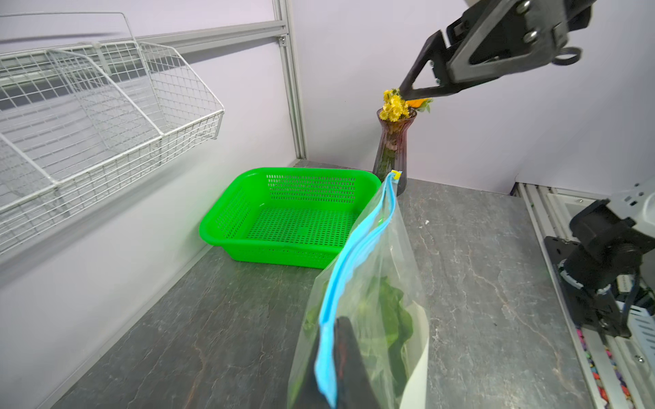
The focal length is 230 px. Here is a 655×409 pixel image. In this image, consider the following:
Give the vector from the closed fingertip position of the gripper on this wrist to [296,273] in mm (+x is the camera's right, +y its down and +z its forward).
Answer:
(-71, 92, 393)

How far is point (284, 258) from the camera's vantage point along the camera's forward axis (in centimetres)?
46.9

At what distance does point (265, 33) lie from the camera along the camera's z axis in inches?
24.05

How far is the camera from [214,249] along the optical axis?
1.806ft

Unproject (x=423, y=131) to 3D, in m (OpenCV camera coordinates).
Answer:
(0.283, -0.199, 0.701)

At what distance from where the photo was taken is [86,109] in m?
0.331

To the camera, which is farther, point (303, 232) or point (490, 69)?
point (303, 232)

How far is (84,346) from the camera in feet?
1.310

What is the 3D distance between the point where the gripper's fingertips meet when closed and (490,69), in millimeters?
195

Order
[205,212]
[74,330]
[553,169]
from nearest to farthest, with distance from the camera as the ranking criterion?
[74,330]
[205,212]
[553,169]

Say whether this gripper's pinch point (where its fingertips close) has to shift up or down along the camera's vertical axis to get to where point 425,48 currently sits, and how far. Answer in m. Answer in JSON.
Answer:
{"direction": "up", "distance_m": 0.197}

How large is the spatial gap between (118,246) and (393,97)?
0.620 m

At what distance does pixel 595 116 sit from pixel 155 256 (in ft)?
3.433

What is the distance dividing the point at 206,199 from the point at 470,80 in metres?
0.587

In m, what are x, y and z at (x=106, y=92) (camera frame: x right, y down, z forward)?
(-0.341, -0.155, 0.348)

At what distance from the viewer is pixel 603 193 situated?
0.617 m

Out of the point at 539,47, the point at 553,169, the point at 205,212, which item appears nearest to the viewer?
the point at 539,47

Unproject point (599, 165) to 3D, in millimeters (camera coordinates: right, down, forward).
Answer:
(691, -88, 590)

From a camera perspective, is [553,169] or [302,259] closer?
[302,259]

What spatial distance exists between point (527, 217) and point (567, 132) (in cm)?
22.6

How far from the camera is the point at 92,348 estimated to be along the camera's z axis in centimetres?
40.0

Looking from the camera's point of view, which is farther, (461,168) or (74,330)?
(461,168)

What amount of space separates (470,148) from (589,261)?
0.377 m

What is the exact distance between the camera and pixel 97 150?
36.1cm

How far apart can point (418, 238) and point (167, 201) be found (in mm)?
564

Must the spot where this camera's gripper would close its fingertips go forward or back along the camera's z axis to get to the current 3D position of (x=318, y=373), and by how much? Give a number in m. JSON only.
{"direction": "back", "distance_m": 0.029}

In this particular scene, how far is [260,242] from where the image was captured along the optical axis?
1.403 ft
